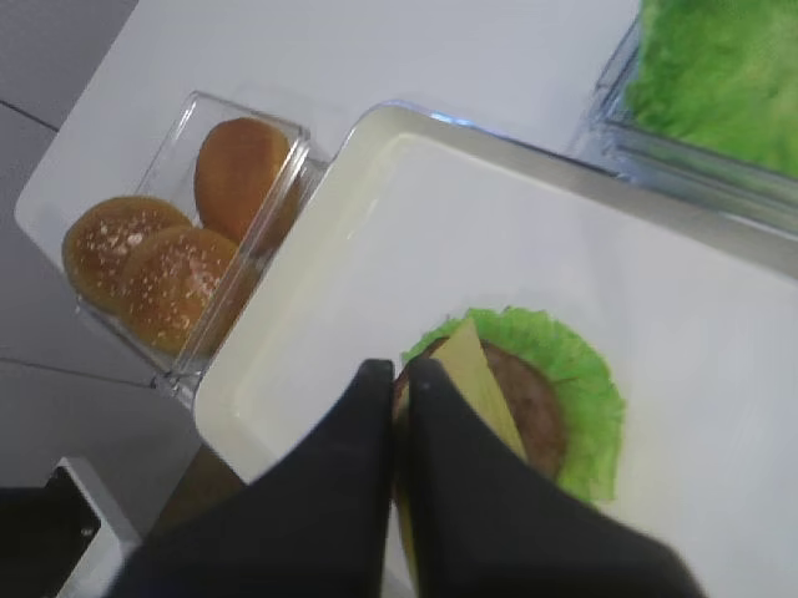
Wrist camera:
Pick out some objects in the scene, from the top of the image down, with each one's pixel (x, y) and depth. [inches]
brown burger bun: [238, 162], 16.7 in
clear plastic container: [695, 175], 10.6 in
clear plastic container: [170, 177], 20.3 in
white tray: [418, 221], 15.2 in
brown burger bun: [96, 248], 17.0 in
brown burger bun: [168, 282], 15.8 in
brown burger patty: [533, 401], 10.6 in
green lettuce leaf: [592, 408], 10.8 in

